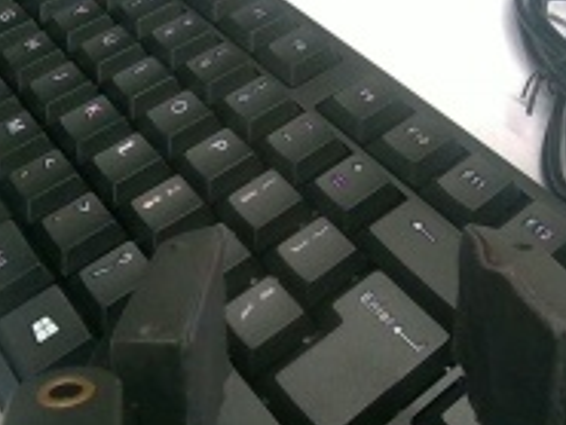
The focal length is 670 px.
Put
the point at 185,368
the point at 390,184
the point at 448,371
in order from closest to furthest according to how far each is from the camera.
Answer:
the point at 185,368 → the point at 448,371 → the point at 390,184

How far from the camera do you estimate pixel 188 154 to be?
0.168 meters

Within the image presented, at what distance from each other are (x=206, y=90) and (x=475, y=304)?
11.4 cm

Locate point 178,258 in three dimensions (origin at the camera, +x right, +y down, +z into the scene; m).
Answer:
(-0.014, 0.006, 0.092)

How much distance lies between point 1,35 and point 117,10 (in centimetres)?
3.6

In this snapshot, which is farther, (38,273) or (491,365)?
(38,273)

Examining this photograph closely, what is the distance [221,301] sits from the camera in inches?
3.67

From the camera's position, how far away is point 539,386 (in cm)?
7.3

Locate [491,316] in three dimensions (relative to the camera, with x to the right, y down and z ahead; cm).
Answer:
(2.7, 1.3, 8.5)

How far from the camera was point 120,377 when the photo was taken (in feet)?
0.240

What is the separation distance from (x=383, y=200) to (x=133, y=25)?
99 mm

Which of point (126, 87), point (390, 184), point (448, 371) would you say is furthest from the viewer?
point (126, 87)

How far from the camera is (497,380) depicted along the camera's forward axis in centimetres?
8.4

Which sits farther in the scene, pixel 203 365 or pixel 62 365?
pixel 62 365

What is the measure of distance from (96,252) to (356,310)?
62mm

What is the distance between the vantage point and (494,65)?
8.61 inches

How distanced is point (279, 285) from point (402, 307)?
0.026 metres

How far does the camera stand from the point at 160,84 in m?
0.184

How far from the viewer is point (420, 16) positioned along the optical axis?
0.236 meters

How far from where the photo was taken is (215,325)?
0.089 metres

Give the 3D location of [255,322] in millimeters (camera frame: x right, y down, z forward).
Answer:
(-6, 23, 137)

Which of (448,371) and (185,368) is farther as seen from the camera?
(448,371)

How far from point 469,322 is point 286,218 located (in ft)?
0.223
